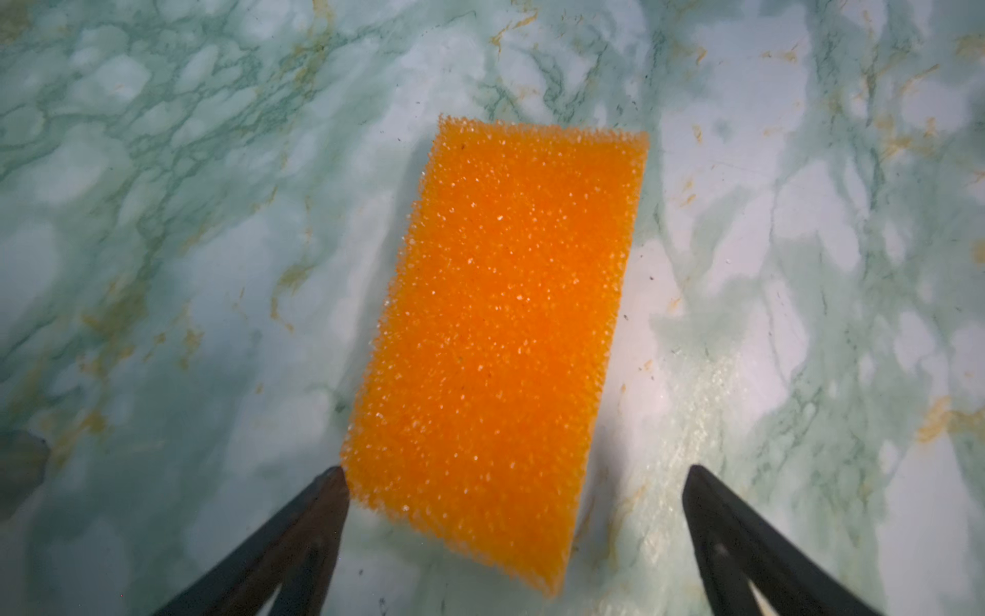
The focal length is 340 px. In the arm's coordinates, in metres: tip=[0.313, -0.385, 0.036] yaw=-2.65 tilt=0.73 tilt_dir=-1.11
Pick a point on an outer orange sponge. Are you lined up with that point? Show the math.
Outer orange sponge: at (470, 437)
Going straight down, the gripper lands at: (511, 481)
Gap right in the picture ≈ -0.012 m
Gap up in the picture ≈ 0.011 m
Picture right, in the arm's axes = (cos(yaw), sin(yaw)) = (cos(-2.65), sin(-2.65)) = (-0.882, -0.472)
Picture up, in the arm's axes = (-sin(yaw), cos(yaw)) = (0.472, -0.882)
Move = gap right × picture right + gap up × picture up = -0.012 × (-0.882, -0.472) + 0.011 × (0.472, -0.882) = (0.016, -0.004) m
Goal = tip + move = (0.313, -0.385) + (0.016, -0.004) = (0.329, -0.389) m
Distance to move = √(0.016² + (-0.004)²) = 0.016 m
Lined up (within 0.02 m)? 0.016 < 0.02, so yes
